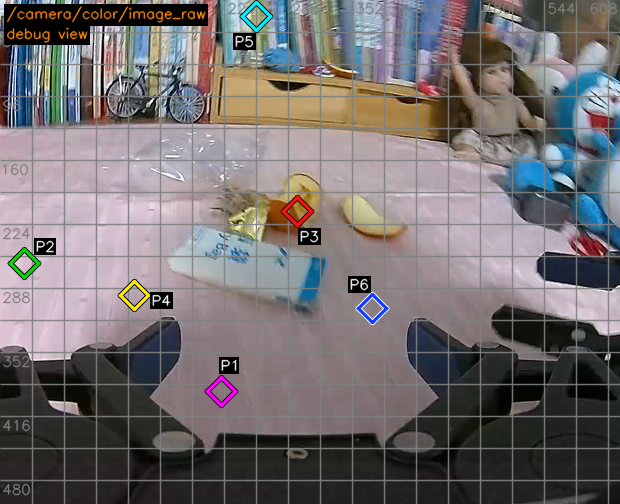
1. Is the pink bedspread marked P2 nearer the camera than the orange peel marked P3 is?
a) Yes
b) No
a
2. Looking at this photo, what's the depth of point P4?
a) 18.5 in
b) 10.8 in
b
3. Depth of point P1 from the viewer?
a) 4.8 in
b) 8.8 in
b
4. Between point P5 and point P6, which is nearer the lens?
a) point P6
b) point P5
a
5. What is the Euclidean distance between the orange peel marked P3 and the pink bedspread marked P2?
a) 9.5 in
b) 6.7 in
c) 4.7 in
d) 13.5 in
a
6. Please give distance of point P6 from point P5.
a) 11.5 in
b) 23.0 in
b
